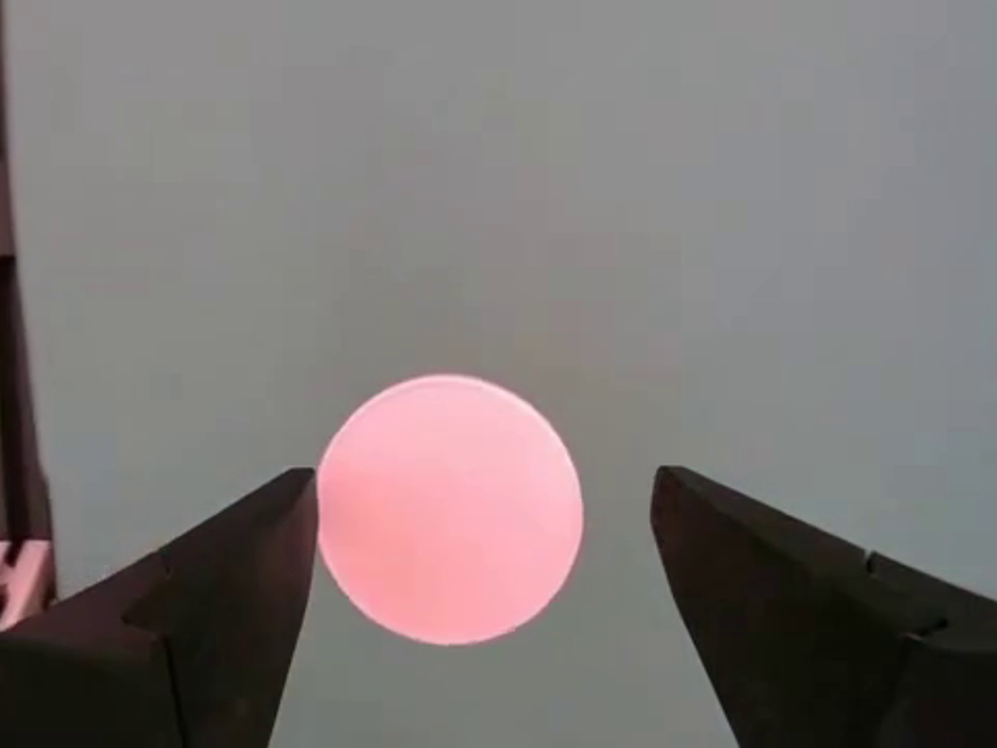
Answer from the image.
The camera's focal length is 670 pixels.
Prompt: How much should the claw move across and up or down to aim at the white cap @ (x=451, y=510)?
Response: left: 0.005 metres / down: 0.001 metres

